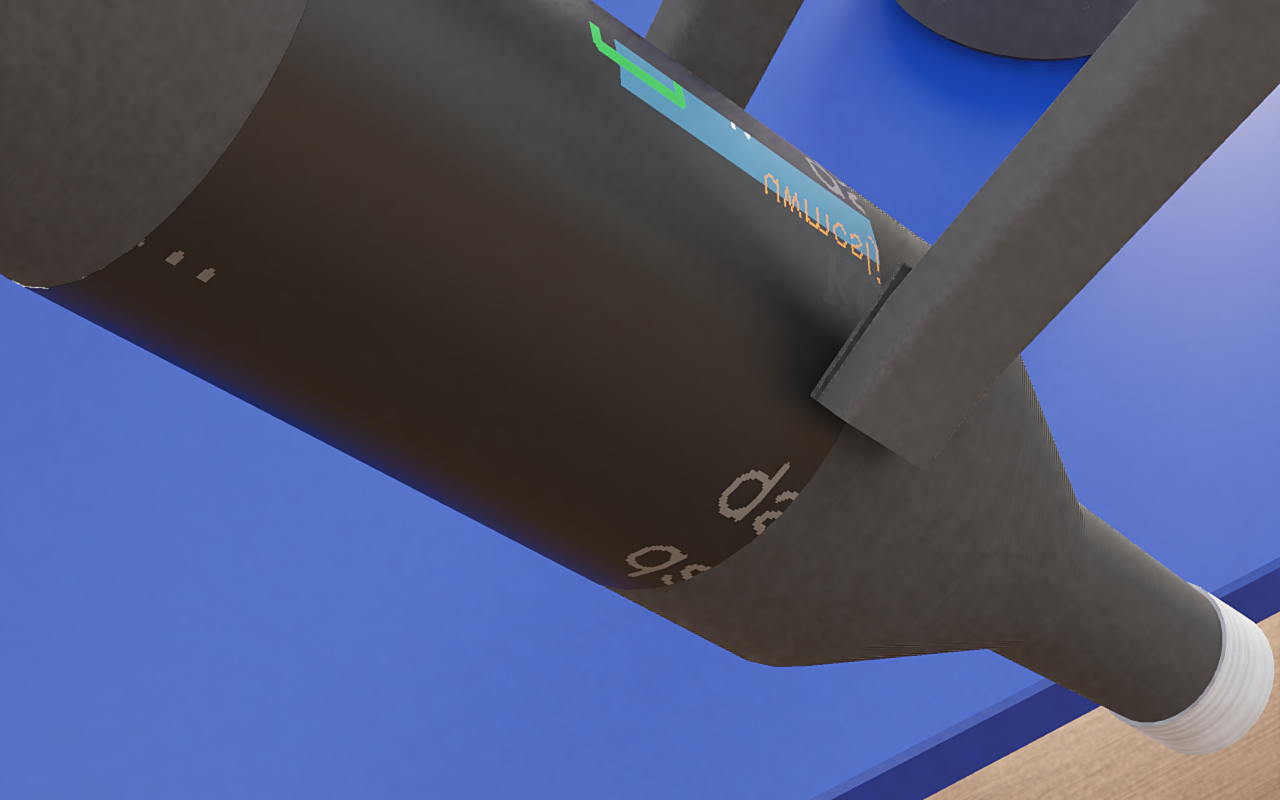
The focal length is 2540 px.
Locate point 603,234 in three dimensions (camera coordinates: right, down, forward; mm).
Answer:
(-5, -23, 345)

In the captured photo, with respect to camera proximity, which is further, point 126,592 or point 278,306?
point 126,592

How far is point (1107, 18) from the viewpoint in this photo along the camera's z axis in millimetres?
923

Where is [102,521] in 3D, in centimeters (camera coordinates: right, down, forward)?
(-15.8, 3.6, 74.6)

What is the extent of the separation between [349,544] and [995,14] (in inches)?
13.00

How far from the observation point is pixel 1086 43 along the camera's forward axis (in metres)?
0.927

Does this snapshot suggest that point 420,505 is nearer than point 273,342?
No

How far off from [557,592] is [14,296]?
0.700 ft

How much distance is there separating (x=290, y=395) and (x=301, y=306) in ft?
0.070

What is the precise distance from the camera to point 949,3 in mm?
925

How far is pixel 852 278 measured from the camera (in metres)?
0.380

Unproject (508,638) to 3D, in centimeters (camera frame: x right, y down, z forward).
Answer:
(-3.7, 6.8, 72.2)

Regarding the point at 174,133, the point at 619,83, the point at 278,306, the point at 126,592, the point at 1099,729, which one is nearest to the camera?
the point at 174,133

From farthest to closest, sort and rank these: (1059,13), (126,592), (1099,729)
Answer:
(1099,729)
(1059,13)
(126,592)

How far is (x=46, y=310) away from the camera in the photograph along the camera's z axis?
0.811 meters

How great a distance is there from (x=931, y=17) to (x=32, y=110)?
66.8cm

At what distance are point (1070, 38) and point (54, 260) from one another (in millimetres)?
655

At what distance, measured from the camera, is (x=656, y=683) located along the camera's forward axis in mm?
713

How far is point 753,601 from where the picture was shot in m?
0.395

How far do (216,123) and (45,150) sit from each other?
21 mm

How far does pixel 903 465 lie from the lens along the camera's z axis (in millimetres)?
387

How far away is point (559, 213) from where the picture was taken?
34.0cm
